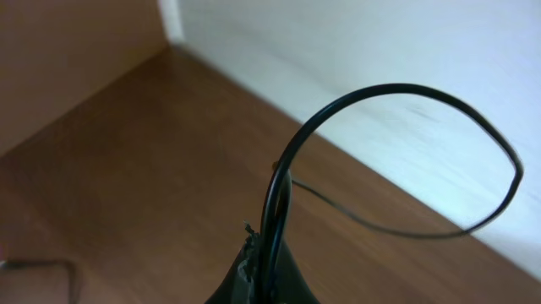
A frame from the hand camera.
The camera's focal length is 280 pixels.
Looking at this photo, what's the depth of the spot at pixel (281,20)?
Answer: Maybe 43.4 cm.
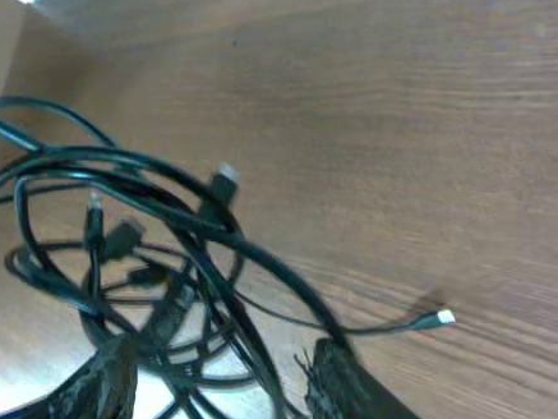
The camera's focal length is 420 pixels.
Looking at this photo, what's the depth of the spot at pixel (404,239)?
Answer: Maybe 31.4 cm.
